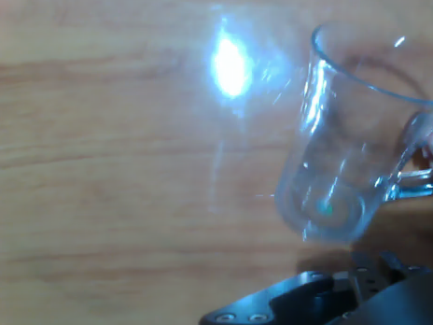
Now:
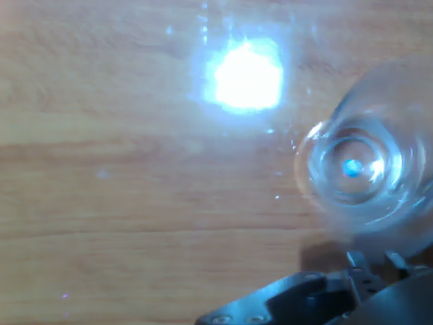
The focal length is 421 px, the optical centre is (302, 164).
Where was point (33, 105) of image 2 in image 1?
[47, 21]
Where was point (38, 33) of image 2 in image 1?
out of view
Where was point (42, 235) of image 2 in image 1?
[59, 161]
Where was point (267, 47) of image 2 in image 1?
out of view
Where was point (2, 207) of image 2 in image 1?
[16, 132]
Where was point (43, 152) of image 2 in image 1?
[59, 71]
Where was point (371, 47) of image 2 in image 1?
out of view
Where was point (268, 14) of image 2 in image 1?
out of view
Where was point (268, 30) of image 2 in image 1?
out of view
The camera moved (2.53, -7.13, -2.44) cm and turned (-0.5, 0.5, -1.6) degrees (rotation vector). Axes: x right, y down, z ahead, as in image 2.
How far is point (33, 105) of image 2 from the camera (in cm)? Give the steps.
In image 1: (47, 21)
Lens distortion: small
With the camera's turn undone = (47, 21) rotated by (0.5, -0.5, 1.6) degrees = (45, 9)
Parallax in y = 9 − 105 = -96 px
Pixels from centre = 9 − 164 = -155 px
Depth = (focal length × move down − pixels from centre × move ahead) ÷ parallax = (421 × (-7.13) − (-155) × (-2.44)) ÷ (-96) = (-3001.73 − 378.2) ÷ (-96) = -3379.93 ÷ (-96) = 35.2 cm
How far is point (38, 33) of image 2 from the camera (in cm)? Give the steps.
In image 1: out of view, so can't triangulate
Estimated depth ≈ 34.6 cm
